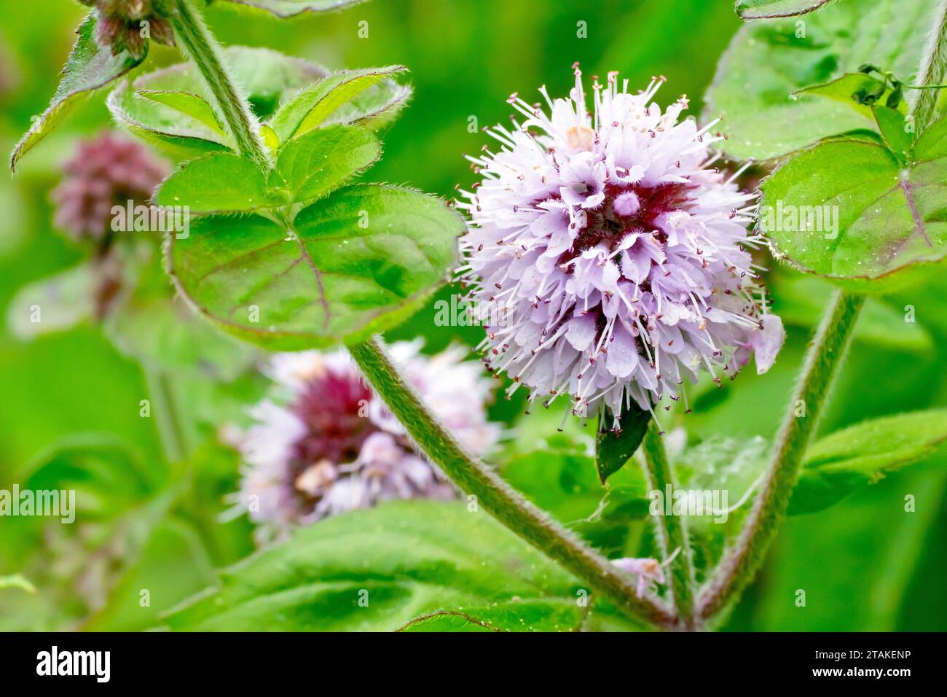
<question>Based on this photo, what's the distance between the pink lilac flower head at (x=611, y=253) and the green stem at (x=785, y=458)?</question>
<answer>2.7 cm</answer>
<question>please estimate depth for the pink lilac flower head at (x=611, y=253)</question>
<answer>13.8 cm</answer>
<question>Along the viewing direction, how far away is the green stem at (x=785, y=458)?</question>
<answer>14.7 cm</answer>
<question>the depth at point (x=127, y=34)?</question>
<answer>12.9 cm</answer>
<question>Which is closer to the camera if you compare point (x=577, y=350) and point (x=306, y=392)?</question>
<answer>point (x=577, y=350)</answer>
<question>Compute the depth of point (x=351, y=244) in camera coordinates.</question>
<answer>13.0 cm</answer>
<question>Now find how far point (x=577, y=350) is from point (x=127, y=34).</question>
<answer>4.8 cm</answer>
